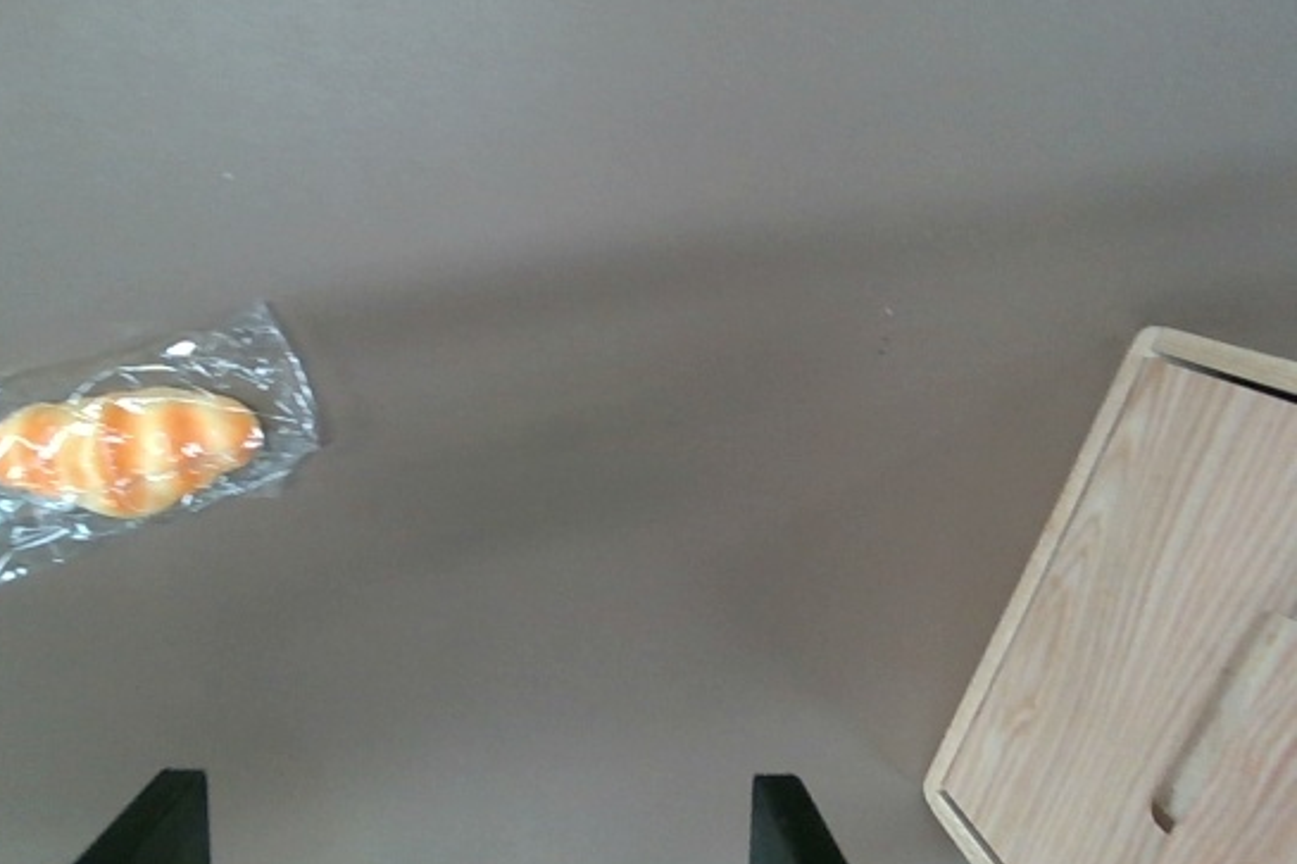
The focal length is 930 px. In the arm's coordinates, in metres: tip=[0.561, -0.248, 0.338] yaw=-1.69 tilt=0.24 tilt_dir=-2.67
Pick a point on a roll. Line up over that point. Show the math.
Roll: at (122, 451)
Spot straight below the gripper: (424, 316)
Error right in the image ≈ -0.146 m
Error up in the image ≈ -0.050 m
Image right, in the arm's axes = (cos(yaw), sin(yaw)) = (cos(-1.69), sin(-1.69)) = (-0.119, -0.993)
Image up, in the arm's axes = (-sin(yaw), cos(yaw)) = (0.993, -0.119)
Move = error right × image right + error up × image up = -0.146 × (-0.119, -0.993) + (-0.050) × (0.993, -0.119) = (-0.032, 0.151) m
Goal = tip + move = (0.561, -0.248) + (-0.032, 0.151) = (0.529, -0.097) m
Length of the move = √((-0.032)² + 0.151²) = 0.154 m
Lined up before moving (within 0.02 m)? 0.154 ≥ 0.02, so no
